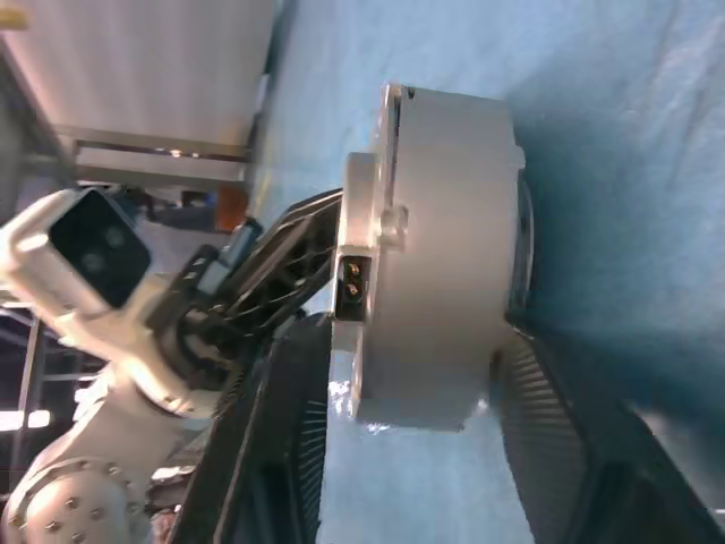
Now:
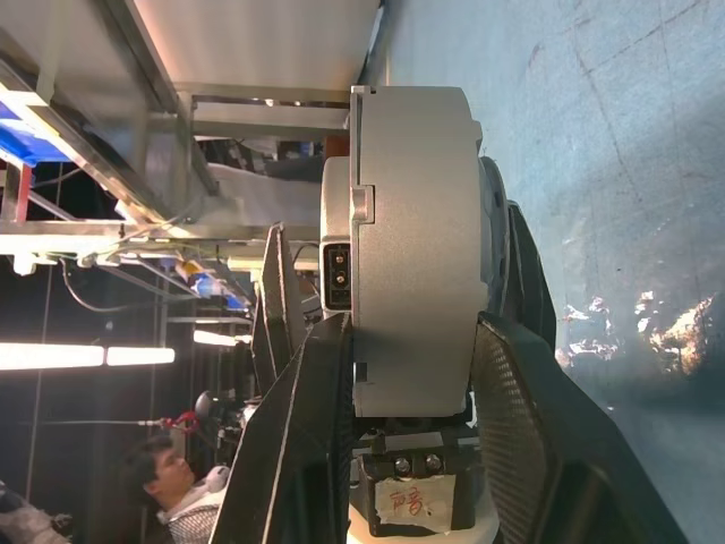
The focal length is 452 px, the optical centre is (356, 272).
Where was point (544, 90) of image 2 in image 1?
hidden
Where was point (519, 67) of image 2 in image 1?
[343, 138]
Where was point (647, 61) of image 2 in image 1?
hidden
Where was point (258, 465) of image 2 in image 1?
on the gripper
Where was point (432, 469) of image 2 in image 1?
moved
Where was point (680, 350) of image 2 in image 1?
hidden
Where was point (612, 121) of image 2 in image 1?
hidden
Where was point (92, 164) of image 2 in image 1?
out of view
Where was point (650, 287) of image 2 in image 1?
hidden
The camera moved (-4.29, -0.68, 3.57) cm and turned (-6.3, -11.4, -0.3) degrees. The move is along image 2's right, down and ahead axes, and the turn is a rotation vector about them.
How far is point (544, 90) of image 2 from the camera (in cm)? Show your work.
Match in image 1: hidden, so can't triangulate
Estimated depth ≈ 23.7 cm
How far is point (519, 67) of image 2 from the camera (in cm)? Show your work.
Match in image 1: (343, 138)
Lens distortion: small
Corrected for the turn = (343, 138) rotated by (6.3, 11.4, 0.3) degrees = (436, 79)
Disparity in x = 436 - 519 = -83 px
Pixels from centre = 436 - 356 = 80 px
Depth = (focal length × move right - pixels from centre × move ahead) / disparity = (452 × (-4.29) - 80 × 3.57) / (-83) = (-1939.08 - 285.6) / (-83) = -2224.68 / (-83) = 26.8 cm
